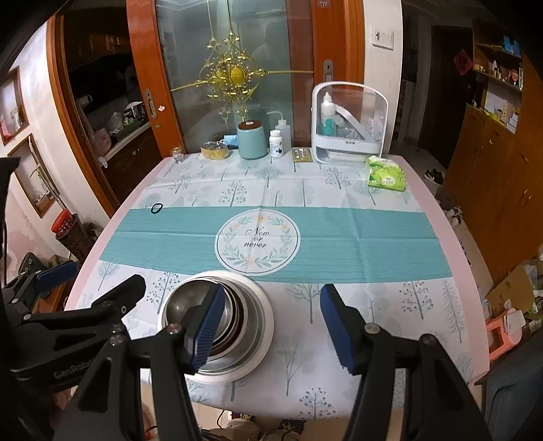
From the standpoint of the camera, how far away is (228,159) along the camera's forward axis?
774mm

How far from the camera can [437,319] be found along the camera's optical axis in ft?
0.978

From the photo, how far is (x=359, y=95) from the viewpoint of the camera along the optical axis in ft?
1.977

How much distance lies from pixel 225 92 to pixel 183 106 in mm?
207

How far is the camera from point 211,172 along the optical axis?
0.718 m

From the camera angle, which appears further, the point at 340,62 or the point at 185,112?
the point at 185,112

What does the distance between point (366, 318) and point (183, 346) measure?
35.5 cm

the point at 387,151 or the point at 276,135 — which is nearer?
the point at 276,135

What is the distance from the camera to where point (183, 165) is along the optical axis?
2.589 ft

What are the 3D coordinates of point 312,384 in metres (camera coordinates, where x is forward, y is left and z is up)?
(0.267, -0.065, -0.244)

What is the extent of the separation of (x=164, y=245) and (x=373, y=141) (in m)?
0.721

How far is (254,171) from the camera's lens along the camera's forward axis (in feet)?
2.275

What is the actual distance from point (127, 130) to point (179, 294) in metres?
1.829

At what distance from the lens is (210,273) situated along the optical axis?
0.409m

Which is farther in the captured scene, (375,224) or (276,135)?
(276,135)

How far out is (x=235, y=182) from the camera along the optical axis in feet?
2.151

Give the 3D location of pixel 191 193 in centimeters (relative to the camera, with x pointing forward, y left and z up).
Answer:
(63.8, 26.7, 13.2)

